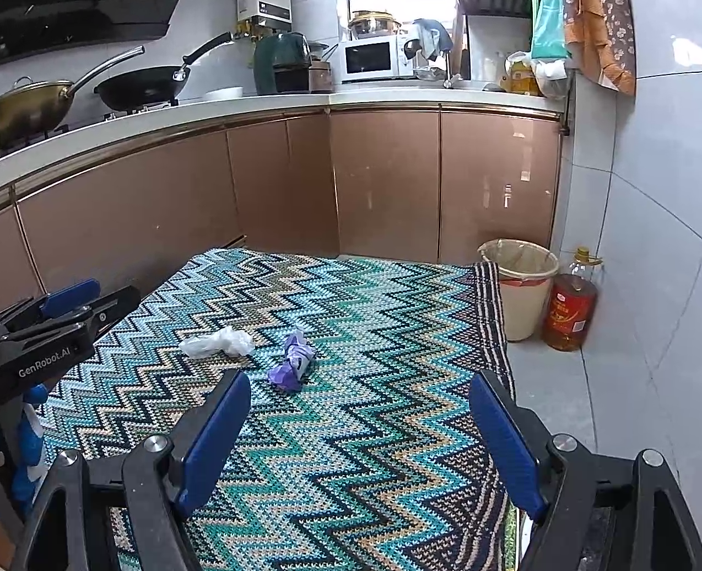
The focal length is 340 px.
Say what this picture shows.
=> An open gripper with blue-padded jaws faces a zigzag-patterned cloth with two crumpled items on it, in a kitchen with brown cabinets.
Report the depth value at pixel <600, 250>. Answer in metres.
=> About 0.898 m.
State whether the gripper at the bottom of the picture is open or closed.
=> Open, with its jaws apart.
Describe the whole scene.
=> A kitchen with glossy brown cabinets and a pale countertop holding pans, a white microwave and other kitchen items. In front is a surface covered with a colorful zigzag-patterned cloth, on which lie a crumpled white item and a crumpled purple item. A bin and a bottle of reddish-brown liquid stand on the floor by the tiled wall at right, and black gripper jaws with blue pads reach in from the bottom.
